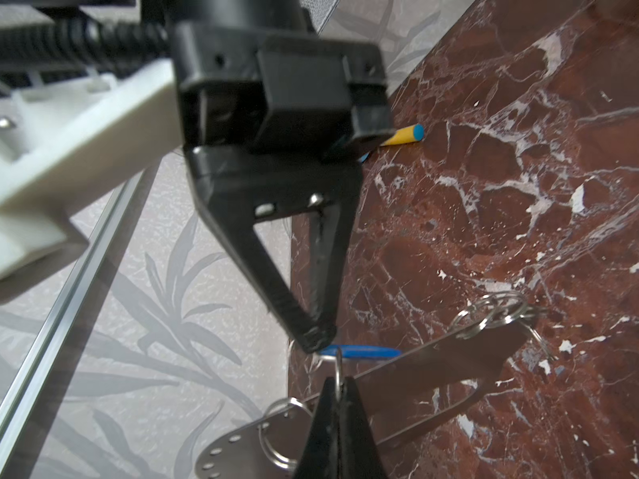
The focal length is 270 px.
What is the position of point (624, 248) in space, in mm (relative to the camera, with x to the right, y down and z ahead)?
(262, 8, 208)

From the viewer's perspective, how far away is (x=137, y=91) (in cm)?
8.4

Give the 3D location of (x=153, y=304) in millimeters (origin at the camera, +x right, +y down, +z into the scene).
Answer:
(-315, 117, 546)

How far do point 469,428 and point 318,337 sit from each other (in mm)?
260

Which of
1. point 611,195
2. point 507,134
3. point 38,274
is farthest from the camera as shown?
point 507,134

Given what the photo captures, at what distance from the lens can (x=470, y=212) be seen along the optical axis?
1.108 feet

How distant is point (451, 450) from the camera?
0.28 m

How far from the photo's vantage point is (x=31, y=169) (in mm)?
78

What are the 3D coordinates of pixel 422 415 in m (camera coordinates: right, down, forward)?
(0.125, 0.199, 0.315)

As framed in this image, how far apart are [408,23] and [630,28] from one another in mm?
395

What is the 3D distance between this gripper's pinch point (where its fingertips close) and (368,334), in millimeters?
350

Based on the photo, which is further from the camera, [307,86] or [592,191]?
[592,191]

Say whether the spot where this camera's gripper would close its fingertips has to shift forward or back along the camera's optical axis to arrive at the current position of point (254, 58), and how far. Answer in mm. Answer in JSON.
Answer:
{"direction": "back", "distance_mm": 22}

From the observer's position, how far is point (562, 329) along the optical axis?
22.8cm

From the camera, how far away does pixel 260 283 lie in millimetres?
107

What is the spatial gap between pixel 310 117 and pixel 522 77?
0.40m

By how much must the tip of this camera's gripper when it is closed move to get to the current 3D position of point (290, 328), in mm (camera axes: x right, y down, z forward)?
(-19, -15, 22)

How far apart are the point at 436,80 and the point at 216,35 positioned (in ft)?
1.69

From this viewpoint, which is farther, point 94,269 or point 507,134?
point 94,269

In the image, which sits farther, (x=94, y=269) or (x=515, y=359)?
(x=94, y=269)

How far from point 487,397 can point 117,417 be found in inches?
20.76

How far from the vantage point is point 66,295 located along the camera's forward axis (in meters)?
0.45

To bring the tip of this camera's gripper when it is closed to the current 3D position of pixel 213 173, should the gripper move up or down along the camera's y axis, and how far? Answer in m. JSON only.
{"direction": "up", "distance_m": 0.071}

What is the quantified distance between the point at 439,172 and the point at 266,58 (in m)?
0.39

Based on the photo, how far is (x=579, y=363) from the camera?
0.21 metres

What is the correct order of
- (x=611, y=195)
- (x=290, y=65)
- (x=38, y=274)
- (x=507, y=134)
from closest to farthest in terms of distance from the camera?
1. (x=290, y=65)
2. (x=38, y=274)
3. (x=611, y=195)
4. (x=507, y=134)

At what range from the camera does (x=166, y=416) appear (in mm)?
476
